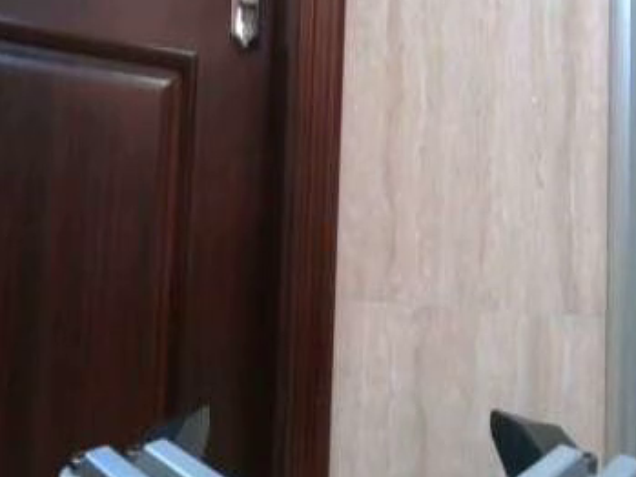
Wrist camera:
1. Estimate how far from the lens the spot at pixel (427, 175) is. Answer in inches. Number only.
33.9
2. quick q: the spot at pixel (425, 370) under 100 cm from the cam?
yes
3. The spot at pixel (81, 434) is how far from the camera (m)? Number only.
0.794
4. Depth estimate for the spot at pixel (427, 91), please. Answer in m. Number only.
0.869
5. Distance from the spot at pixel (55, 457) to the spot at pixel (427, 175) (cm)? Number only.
58.5
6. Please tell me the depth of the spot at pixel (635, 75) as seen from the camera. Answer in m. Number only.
0.957
